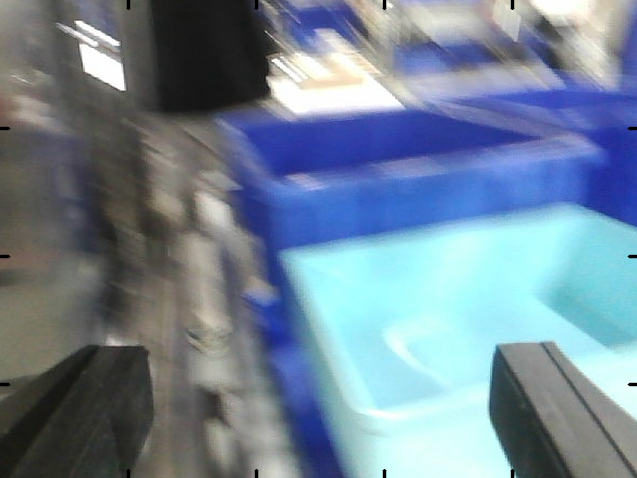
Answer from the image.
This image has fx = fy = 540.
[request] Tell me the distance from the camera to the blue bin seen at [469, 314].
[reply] 54.1 centimeters
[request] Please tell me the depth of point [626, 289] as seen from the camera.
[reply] 51.0 centimeters
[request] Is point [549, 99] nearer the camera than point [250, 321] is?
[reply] nope
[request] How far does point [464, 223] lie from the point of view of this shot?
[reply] 54.5 centimeters
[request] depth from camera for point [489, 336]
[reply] 52.3 centimeters
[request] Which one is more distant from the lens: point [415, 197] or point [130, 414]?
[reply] point [415, 197]
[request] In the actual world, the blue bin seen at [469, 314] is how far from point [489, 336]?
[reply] 2.9 centimeters
